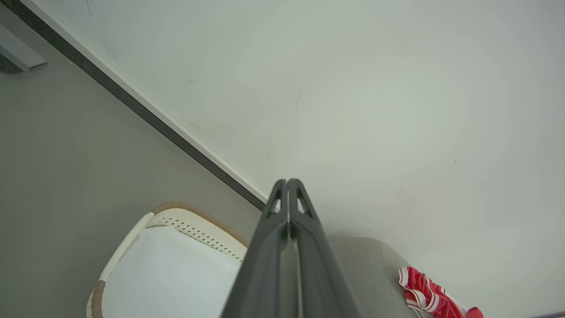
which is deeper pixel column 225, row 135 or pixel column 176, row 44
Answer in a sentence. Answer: Measured from the camera, the farther of pixel column 225, row 135 and pixel column 176, row 44 is pixel column 225, row 135.
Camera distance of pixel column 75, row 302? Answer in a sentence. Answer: Pixel column 75, row 302 lies at roughly 34 centimeters from the camera.
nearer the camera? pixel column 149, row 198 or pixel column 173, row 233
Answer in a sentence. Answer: Pixel column 149, row 198 and pixel column 173, row 233 differ in depth, and the closer of them is pixel column 173, row 233.
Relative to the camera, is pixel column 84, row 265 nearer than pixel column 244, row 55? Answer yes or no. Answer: Yes.
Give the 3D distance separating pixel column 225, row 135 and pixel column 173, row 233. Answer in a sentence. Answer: The direct distance between pixel column 225, row 135 and pixel column 173, row 233 works out to 29 centimeters.
